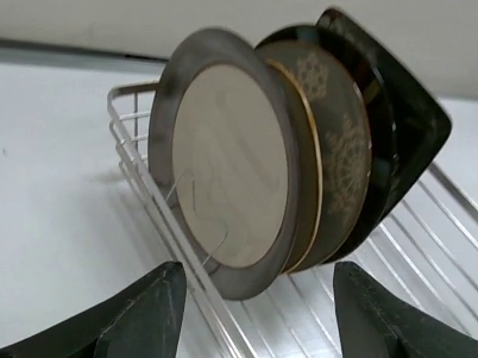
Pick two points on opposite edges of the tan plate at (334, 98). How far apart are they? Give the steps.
Real size ≈ 17.1 cm
Edges: (305, 42), (340, 245)
Apparent size = √((340 - 305)² + (245 - 42)²) = 206 px
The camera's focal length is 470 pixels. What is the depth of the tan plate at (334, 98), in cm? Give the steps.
Depth = focal length · real size / apparent size = 470 · 17.1 / 206 = 39.0 cm
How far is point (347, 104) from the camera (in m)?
0.363
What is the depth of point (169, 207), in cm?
45.4
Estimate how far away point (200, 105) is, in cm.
40.1
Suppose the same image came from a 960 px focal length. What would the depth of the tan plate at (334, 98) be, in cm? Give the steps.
Depth = focal length · real size / apparent size = 960 · 17.1 / 206 = 79.7 cm
